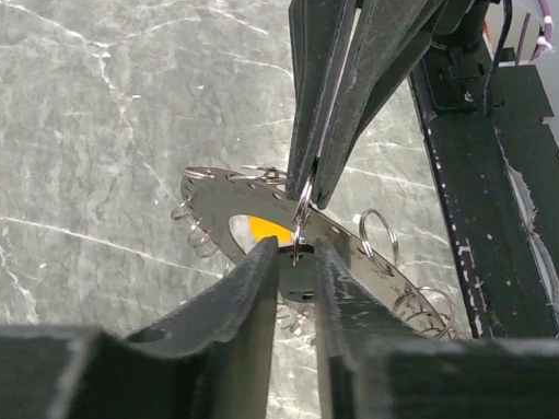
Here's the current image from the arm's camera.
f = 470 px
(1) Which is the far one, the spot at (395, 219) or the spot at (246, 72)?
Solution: the spot at (246, 72)
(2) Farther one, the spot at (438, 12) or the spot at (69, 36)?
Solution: the spot at (69, 36)
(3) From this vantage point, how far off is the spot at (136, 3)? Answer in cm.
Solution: 56 centimetres
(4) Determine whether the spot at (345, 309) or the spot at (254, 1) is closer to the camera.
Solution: the spot at (345, 309)
